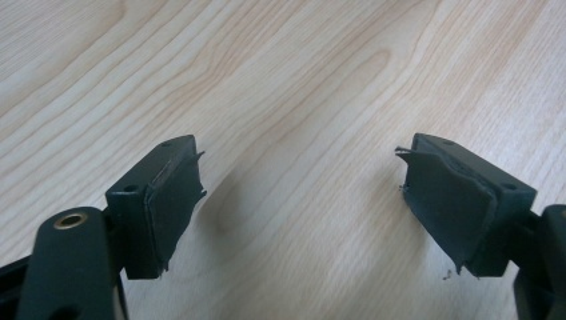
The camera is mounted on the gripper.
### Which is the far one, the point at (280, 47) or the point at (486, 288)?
The point at (280, 47)

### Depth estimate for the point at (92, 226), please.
6.3 centimetres

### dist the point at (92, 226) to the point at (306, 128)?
8.2 centimetres

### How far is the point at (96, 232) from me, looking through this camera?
6.2 centimetres

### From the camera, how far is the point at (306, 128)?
12.1 centimetres

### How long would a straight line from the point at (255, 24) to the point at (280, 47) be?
2.0 centimetres

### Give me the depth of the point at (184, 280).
10.2 centimetres

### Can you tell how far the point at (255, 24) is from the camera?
14.4 centimetres

